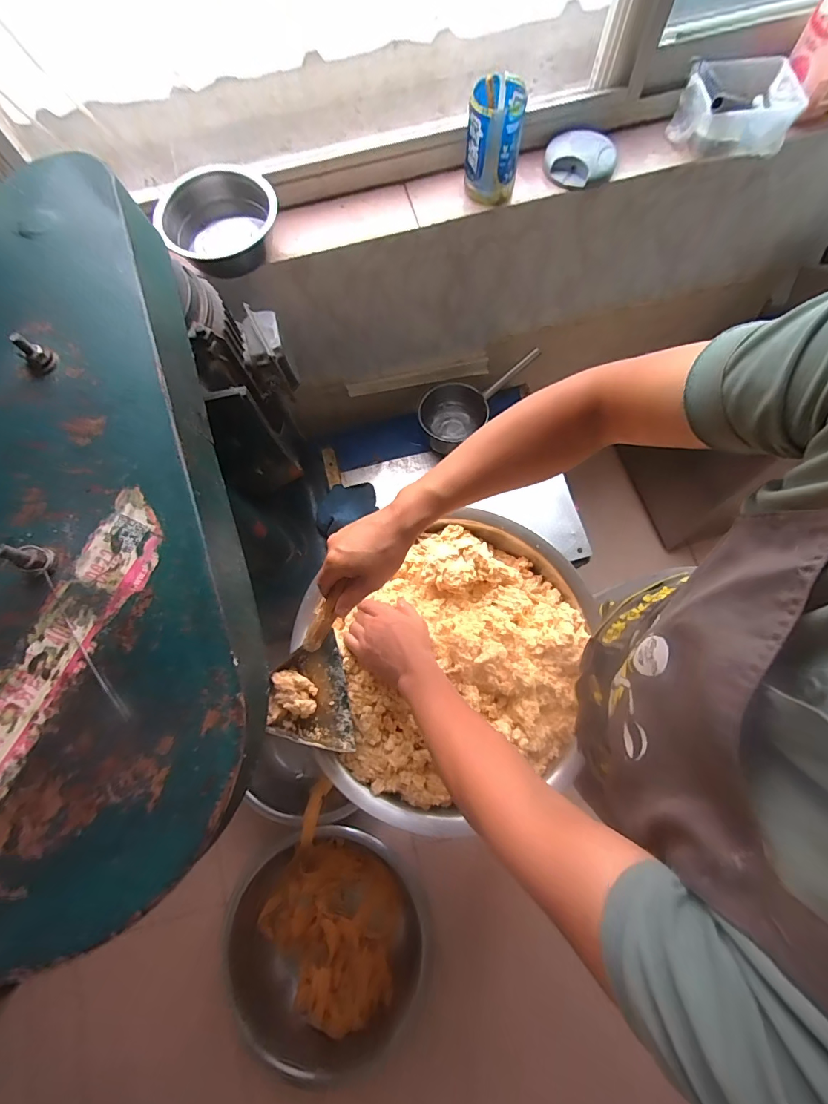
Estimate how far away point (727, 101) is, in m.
0.692
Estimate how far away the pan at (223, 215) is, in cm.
70.6
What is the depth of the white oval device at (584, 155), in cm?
73.9
